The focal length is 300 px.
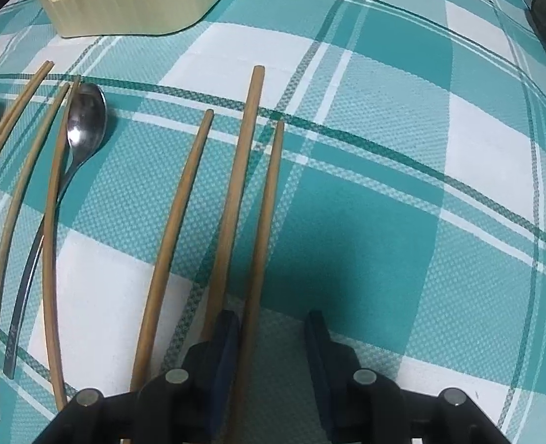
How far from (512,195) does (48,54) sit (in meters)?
0.38

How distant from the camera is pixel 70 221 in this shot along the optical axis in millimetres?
136

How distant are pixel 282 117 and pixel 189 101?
0.178 ft

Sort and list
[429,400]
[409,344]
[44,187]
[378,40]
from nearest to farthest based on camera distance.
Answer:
1. [429,400]
2. [409,344]
3. [44,187]
4. [378,40]

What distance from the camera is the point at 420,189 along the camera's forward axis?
143 millimetres

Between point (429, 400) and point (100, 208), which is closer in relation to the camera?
point (429, 400)

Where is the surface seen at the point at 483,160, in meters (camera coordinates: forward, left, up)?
(0.152, -0.130, 0.040)

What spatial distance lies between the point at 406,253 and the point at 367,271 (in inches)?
0.86

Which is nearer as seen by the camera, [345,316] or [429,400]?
[429,400]

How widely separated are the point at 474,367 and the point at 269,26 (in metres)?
0.25

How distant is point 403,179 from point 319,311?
0.08 metres

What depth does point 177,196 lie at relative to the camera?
13.6 centimetres

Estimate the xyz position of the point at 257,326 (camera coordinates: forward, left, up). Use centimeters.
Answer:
(12.2, 0.7, -4.4)

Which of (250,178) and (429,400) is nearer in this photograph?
(429,400)

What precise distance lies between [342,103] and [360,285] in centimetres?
10.2

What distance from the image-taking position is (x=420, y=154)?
0.15 meters

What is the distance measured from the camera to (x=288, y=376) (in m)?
0.12

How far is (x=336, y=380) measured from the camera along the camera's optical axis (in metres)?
0.07

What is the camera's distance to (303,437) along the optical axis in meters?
0.11

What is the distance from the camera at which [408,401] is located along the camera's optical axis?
6.5cm

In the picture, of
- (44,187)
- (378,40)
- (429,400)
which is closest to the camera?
(429,400)

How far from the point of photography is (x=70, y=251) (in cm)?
13.0

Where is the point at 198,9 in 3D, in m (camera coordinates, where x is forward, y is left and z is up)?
(0.176, 0.054, 0.157)
